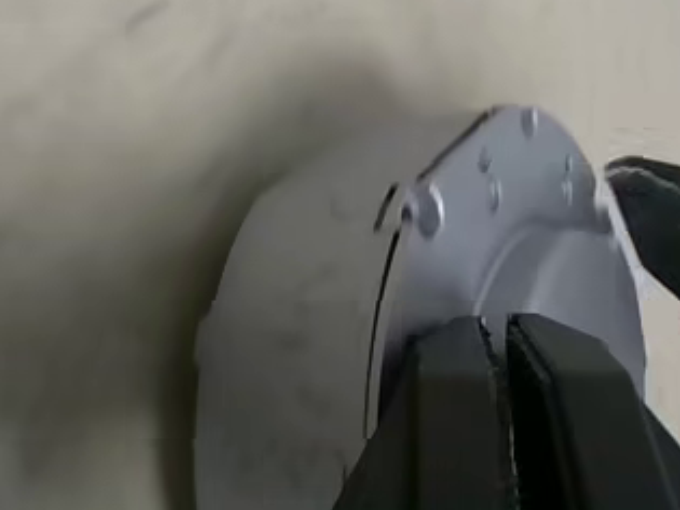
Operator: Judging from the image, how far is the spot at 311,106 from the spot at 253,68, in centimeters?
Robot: 1.6 cm
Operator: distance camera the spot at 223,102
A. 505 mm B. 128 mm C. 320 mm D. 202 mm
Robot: B.
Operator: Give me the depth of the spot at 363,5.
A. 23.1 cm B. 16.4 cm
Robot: B.
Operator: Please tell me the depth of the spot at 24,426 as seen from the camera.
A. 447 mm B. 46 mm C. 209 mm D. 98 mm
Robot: D.
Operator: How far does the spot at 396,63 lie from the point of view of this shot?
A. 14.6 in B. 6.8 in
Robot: B.
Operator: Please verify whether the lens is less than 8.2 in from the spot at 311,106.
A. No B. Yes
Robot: B.
